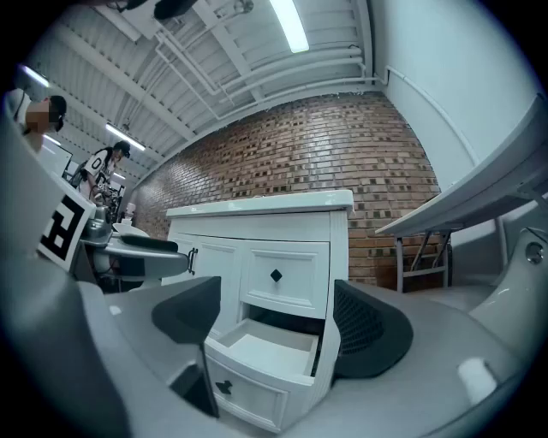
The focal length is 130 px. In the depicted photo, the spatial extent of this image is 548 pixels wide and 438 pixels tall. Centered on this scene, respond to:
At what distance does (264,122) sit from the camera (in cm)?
134.1

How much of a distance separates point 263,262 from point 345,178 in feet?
2.563

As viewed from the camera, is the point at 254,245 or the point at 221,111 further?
the point at 221,111

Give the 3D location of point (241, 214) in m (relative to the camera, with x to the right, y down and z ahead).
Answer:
(-0.125, -0.012, 0.478)

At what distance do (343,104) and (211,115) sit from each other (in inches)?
80.79

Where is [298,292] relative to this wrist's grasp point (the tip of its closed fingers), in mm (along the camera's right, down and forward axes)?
(74, 164, 231)

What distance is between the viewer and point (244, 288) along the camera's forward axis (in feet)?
1.318

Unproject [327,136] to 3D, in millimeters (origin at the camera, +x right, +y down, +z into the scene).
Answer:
(443, -687, 945)

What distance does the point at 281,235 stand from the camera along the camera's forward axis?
405 millimetres

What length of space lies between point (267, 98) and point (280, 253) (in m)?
1.933

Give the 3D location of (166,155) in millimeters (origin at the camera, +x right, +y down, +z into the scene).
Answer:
(-2993, -1721, 2738)

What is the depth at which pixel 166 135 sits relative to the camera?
7.080 ft

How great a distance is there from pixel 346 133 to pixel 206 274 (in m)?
1.350

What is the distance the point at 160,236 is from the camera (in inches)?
67.53

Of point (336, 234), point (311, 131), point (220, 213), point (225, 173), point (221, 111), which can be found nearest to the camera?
point (336, 234)

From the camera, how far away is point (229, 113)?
64.10 inches

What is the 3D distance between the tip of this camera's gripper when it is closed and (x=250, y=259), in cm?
33.9

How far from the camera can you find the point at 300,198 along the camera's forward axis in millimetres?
376

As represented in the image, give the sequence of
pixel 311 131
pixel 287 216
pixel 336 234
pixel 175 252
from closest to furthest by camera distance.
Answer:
pixel 175 252, pixel 336 234, pixel 287 216, pixel 311 131

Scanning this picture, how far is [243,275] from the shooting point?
16.43 inches

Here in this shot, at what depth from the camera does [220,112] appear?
1.660 meters

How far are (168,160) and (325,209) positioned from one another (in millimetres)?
4042

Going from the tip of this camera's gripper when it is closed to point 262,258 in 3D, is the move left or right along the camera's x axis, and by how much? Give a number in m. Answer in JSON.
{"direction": "left", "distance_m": 0.034}

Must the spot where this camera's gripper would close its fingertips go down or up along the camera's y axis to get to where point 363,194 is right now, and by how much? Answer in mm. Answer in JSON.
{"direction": "up", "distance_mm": 203}

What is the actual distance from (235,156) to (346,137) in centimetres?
113.5

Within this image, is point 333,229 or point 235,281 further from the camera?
point 235,281

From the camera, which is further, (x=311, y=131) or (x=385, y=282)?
(x=311, y=131)
